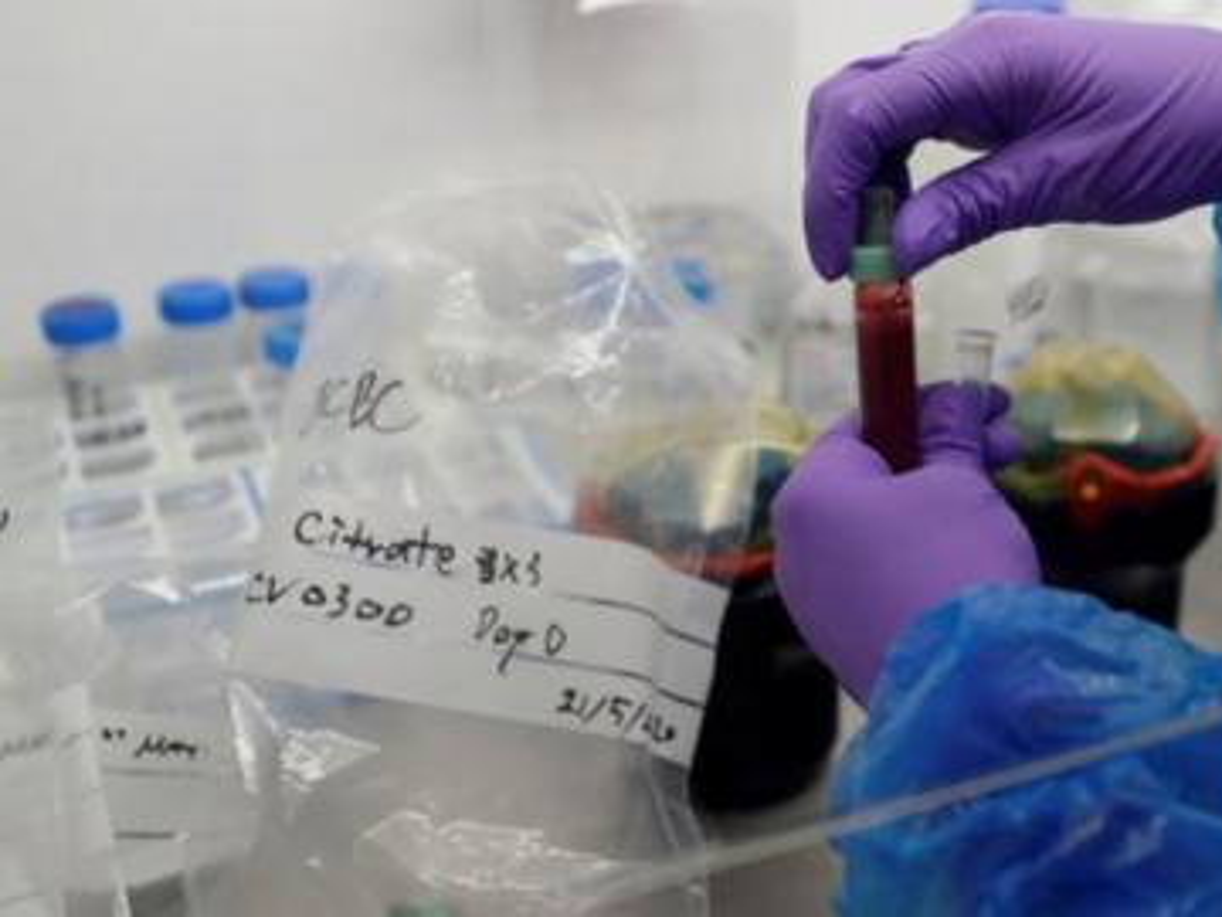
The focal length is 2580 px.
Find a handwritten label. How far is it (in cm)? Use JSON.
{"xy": [483, 623], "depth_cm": 84.4}
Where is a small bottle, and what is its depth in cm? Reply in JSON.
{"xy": [89, 354], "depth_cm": 112.4}
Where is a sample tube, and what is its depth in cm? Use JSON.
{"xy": [884, 337], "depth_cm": 80.1}
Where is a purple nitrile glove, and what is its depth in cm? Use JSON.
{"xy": [1050, 130], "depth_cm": 83.8}
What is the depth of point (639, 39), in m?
1.13
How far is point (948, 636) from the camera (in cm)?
73.0
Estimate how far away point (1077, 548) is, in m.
0.98
